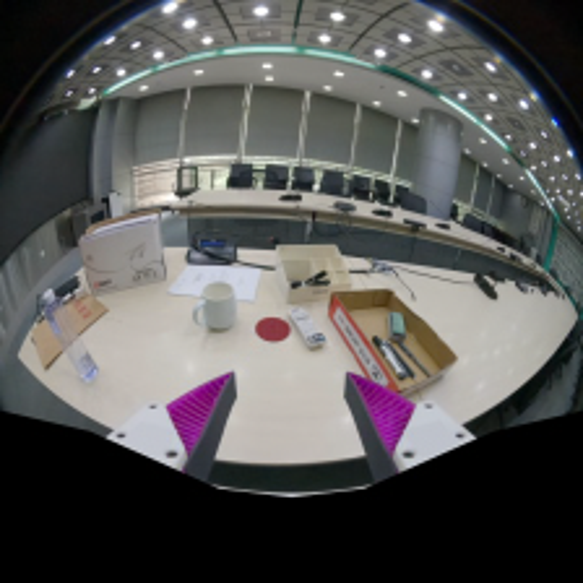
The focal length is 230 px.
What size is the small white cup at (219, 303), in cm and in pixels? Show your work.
Physical size ~ 11.1 cm
Edge pixels: (209, 326), (228, 286)
Apparent size = sqrt((228 - 209)**2 + (326 - 286)**2) = 44 px
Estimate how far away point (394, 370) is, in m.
0.491
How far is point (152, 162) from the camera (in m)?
3.840
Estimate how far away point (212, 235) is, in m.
2.071
